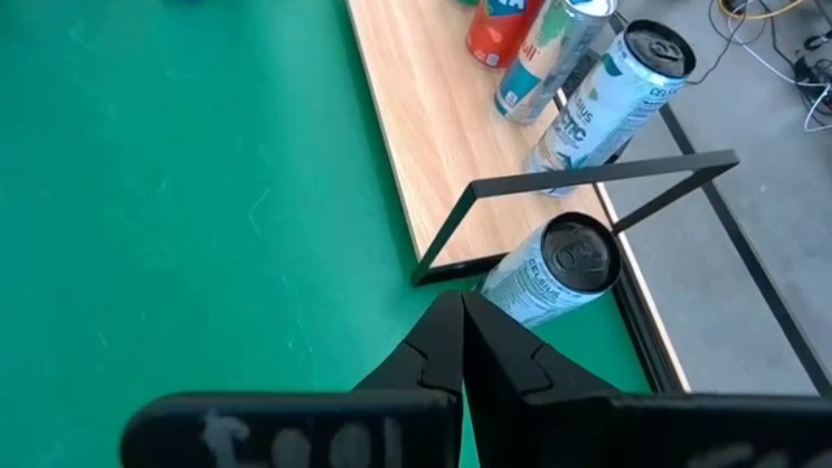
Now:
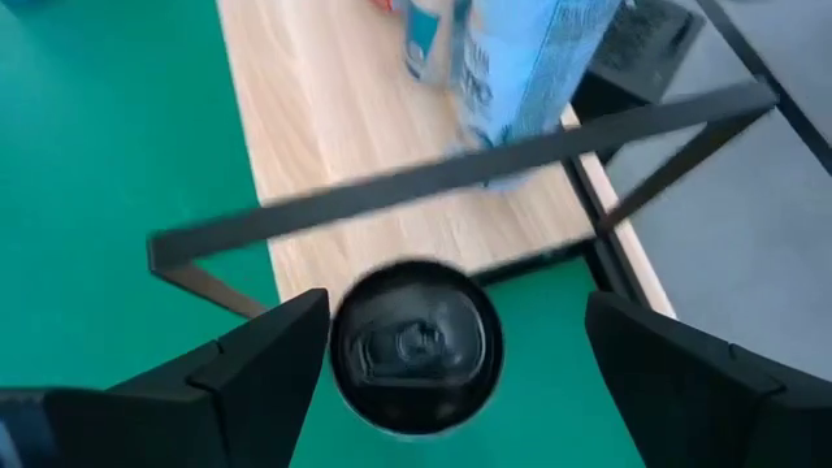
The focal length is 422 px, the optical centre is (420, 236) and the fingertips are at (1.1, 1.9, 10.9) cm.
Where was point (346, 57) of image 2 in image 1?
[453, 91]
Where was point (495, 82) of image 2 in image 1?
[590, 129]
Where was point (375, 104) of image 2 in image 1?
[473, 126]
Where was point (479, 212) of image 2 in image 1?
[543, 207]
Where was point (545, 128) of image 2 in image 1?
[605, 159]
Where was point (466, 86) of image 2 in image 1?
[565, 128]
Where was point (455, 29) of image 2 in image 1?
[545, 88]
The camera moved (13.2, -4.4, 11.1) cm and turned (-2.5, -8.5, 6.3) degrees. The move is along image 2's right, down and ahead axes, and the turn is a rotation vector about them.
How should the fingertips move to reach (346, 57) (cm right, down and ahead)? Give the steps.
Match in image 1: (453, 91)
Lens distortion: small
Corrected for the turn = (453, 91) rotated by (2.5, 8.5, -6.3) degrees = (500, 61)
Parallax in x = 500 - 346 = 154 px
Pixels from centre = 500 - 420 = 80 px
Depth = (focal length · move right - pixels from centre · move ahead) / parallax = (422 · 13.2 - 80 · 11.1) / 154 = (5570.4 - 888) / 154 = 4682.4 / 154 = 30.4 cm
Right of the camera = (x - centre x) · depth / focal length = (346 - 420) · 30.4 / 422 = -5.3 cm
Down from the camera = (y - centre y) · depth / focal length = (57 - 236) · 30.4 / 422 = -12.9 cm
Offset = (right, down, depth) - fingertips = (-5.3, -12.9, 30.4) - (1.1, 1.9, 10.9) = (-6.4, -14.8, 19.5) cm
If I closed now, would that point be between the fingertips? no
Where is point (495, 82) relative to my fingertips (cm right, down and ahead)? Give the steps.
Match in image 1: (590, 129)
Lens distortion: small
Corrected for the turn = (590, 129) rotated by (2.5, 8.5, -6.3) degrees = (655, 77)
Parallax in x = 655 - 495 = 160 px
Pixels from centre = 655 - 420 = 235 px
Depth = (focal length · move right - pixels from centre · move ahead) / parallax = (422 · 13.2 - 235 · 11.1) / 160 = (5570.4 - 2608.5) / 160 = 2961.9 / 160 = 18.5 cm
Right of the camera = (x - centre x) · depth / focal length = (495 - 420) · 18.5 / 422 = 3.3 cm
Down from the camera = (y - centre y) · depth / focal length = (82 - 236) · 18.5 / 422 = -6.8 cm
Offset = (right, down, depth) - fingertips = (3.3, -6.8, 18.5) - (1.1, 1.9, 10.9) = (2.2, -8.7, 7.6) cm
If I closed now, would that point be between the fingertips? no
